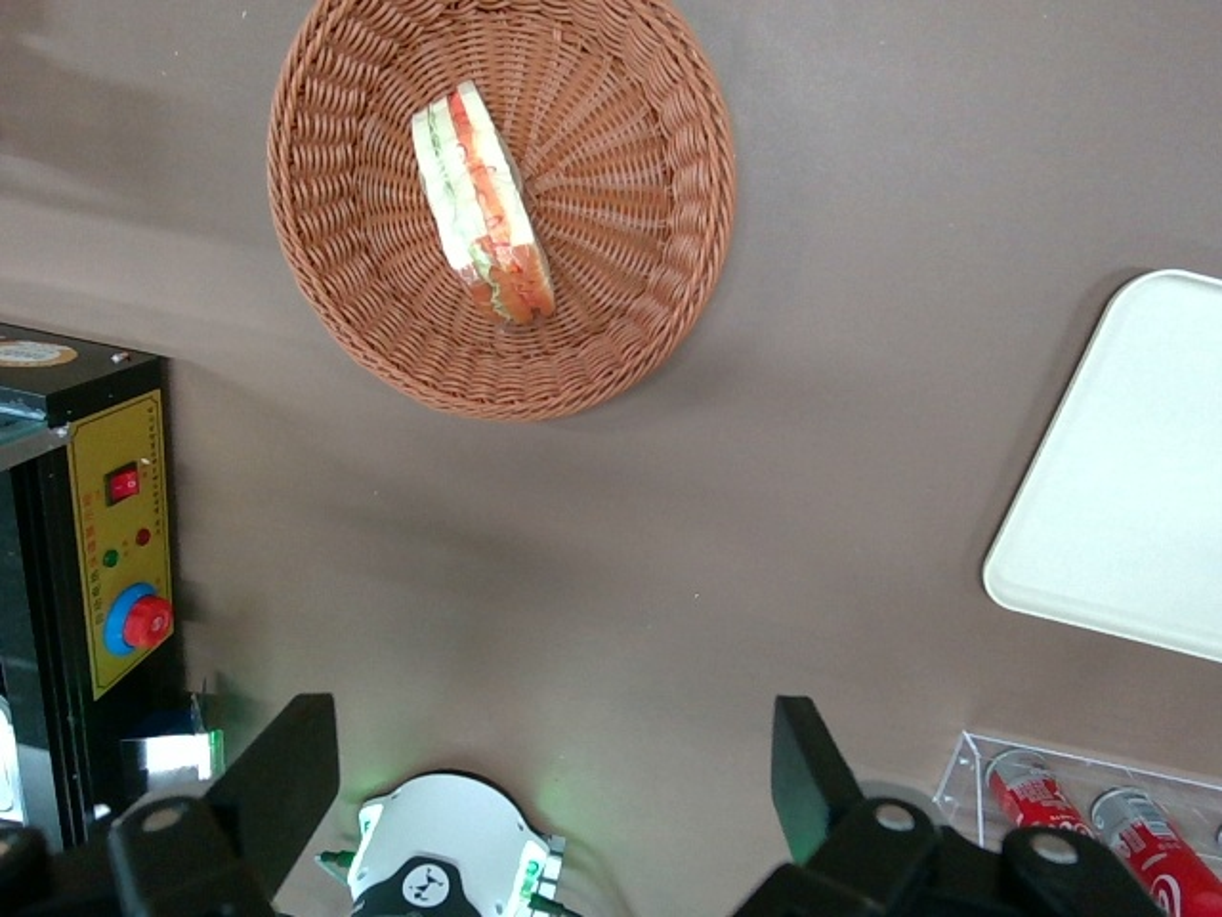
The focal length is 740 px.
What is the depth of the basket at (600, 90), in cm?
46.9
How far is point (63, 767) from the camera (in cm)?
57.8
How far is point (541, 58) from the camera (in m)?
0.468
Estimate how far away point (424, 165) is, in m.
0.441
